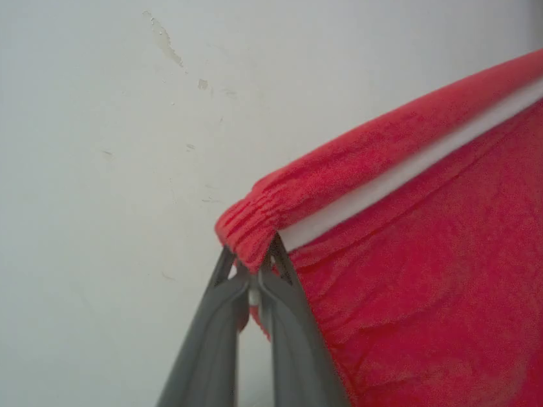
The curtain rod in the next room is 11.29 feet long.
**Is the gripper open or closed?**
Closed on the fabric

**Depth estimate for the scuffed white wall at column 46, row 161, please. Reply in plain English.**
43 centimetres.

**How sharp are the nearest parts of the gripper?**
Blurry and out of focus

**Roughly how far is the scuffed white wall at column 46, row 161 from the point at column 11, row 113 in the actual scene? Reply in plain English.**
Roughly 7 centimetres.

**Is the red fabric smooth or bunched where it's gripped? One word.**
Bunched

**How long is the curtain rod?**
The curtain rod is 11.29 feet long.

